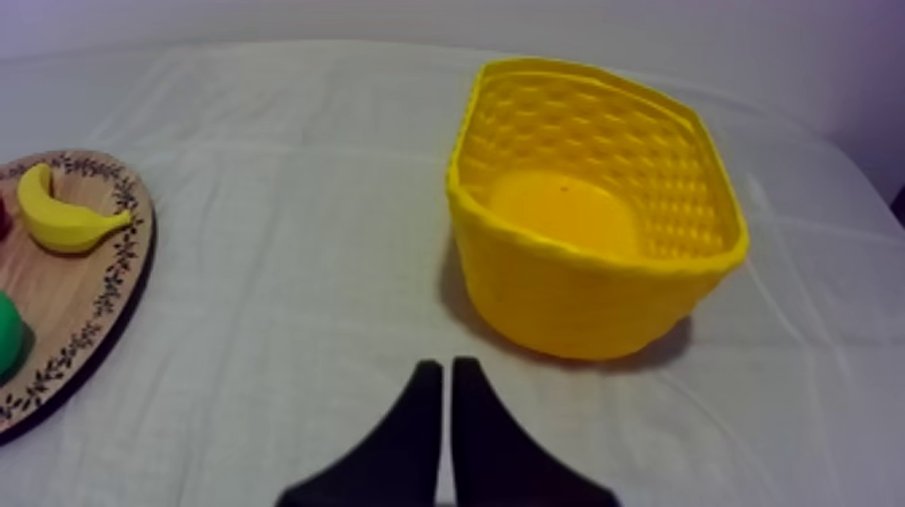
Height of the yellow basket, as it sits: 10.1 centimetres
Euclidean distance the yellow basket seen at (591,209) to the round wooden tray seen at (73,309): 40.2 centimetres
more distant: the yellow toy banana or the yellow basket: the yellow basket
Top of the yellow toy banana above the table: 3.1 centimetres
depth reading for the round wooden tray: 27.2 centimetres
